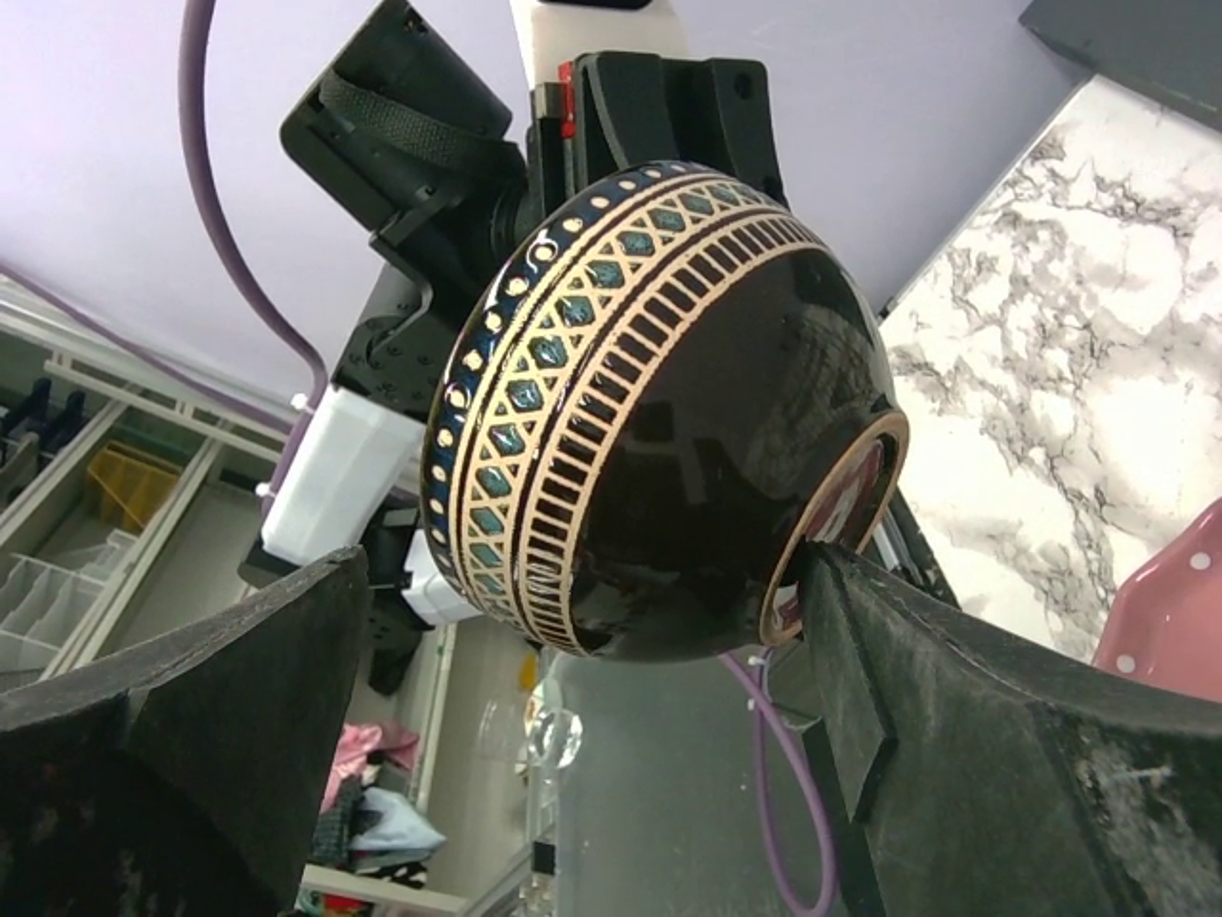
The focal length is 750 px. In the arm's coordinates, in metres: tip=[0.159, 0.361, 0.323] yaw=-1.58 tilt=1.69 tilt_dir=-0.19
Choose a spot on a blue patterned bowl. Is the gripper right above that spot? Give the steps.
Blue patterned bowl: pixel (663, 409)
Where the gripper would land: (587, 562)
Gap right in the image ≈ 0.040 m
Gap up in the image ≈ -0.006 m, after correcting for the viewing angle (in raw pixels, the point is above the landing spot)
Image right, in the arm's axes = (cos(yaw), sin(yaw)) = (cos(-1.58), sin(-1.58)) = (-0.009, -1.000)
Image up, in the arm's axes = (-sin(yaw), cos(yaw)) = (1.000, -0.009)
Move = gap right · image right + gap up · image up = 0.040 · (-0.009, -1.000) + (-0.006) · (1.000, -0.009) = (-0.006, -0.040) m
New position = tip + move = (0.159, 0.361) + (-0.006, -0.040) = (0.153, 0.321) m
Length of the move = √((-0.006)² + (-0.040)²) = 0.040 m
Lined up (within 0.02 m)? 0.040 ≥ 0.02, so no
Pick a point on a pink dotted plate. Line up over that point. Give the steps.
Pink dotted plate: pixel (1159, 640)
Where the gripper would land: (587, 562)
Gap right in the image ≈ 0.008 m
Gap up in the image ≈ 0.084 m, after correcting for the viewing angle (in raw pixels, the point is below the landing spot)
Image right, in the arm's axes = (cos(yaw), sin(yaw)) = (cos(-1.58), sin(-1.58)) = (-0.009, -1.000)
Image up, in the arm's axes = (-sin(yaw), cos(yaw)) = (1.000, -0.009)
Move = gap right · image right + gap up · image up = 0.008 · (-0.009, -1.000) + 0.084 · (1.000, -0.009) = (0.084, -0.009) m
New position = tip + move = (0.159, 0.361) + (0.084, -0.009) = (0.243, 0.352) m
Length of the move = √(0.084² + (-0.009)²) = 0.084 m
Already lined up (within 0.02 m)? 0.084 ≥ 0.02, so no
